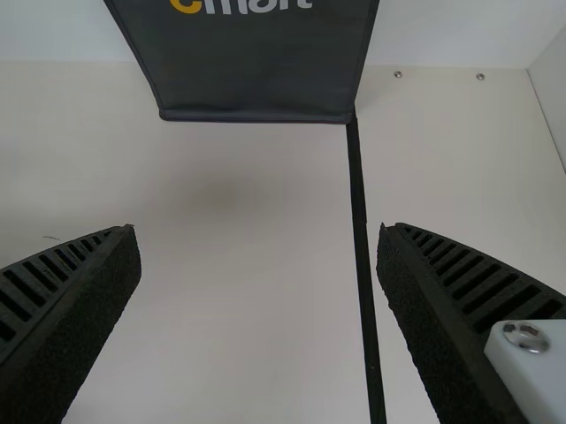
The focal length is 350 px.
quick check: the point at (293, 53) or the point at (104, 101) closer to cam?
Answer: The point at (293, 53)
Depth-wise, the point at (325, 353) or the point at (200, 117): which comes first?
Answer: The point at (325, 353)
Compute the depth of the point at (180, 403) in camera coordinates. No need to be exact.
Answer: 38 cm
